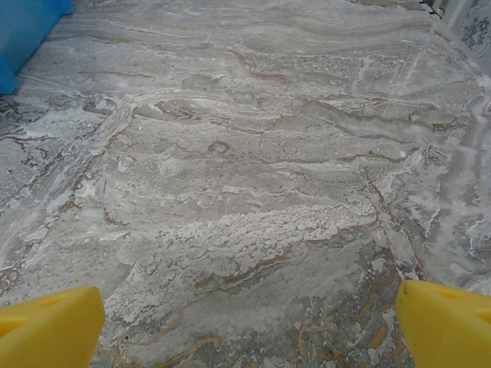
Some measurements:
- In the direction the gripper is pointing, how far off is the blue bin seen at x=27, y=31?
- 0.227 metres
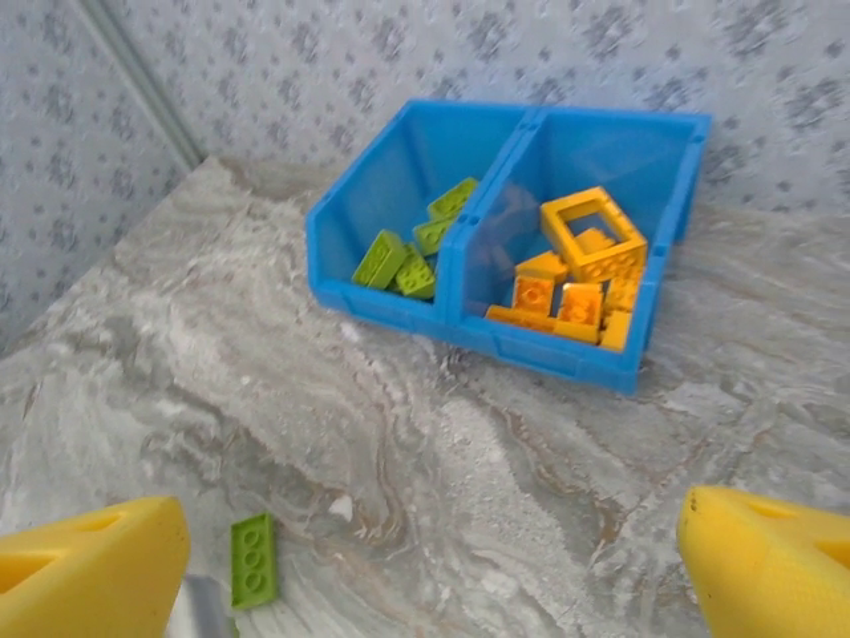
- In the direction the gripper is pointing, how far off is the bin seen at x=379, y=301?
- 0.361 metres
